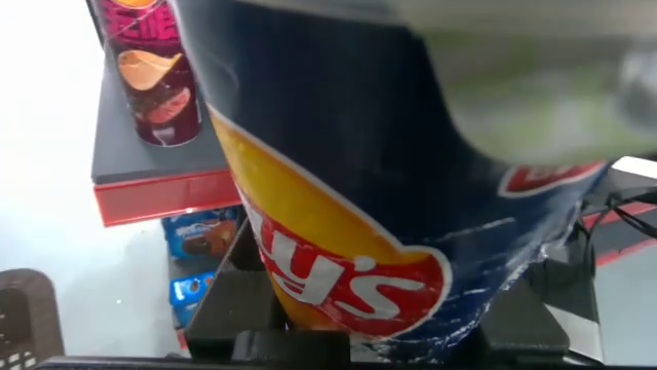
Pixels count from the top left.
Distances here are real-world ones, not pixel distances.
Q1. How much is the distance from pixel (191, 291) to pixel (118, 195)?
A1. 29.7 centimetres

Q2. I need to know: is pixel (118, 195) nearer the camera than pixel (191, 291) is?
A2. yep

